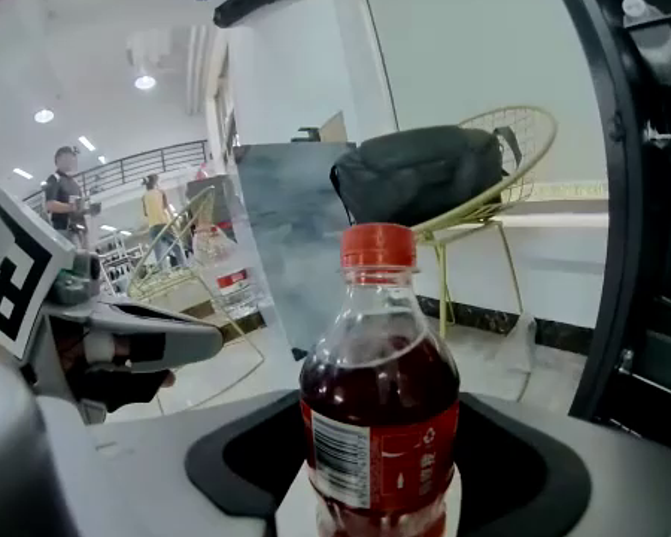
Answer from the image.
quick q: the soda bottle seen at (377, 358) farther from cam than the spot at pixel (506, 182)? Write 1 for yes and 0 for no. 0
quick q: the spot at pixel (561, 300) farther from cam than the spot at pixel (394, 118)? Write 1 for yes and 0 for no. 0
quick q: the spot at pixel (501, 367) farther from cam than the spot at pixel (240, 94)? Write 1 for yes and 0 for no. 0
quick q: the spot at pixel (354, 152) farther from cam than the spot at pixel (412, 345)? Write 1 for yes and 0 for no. 1
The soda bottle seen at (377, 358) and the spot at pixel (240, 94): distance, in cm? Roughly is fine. 328
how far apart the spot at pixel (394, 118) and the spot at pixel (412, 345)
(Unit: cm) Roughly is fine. 125
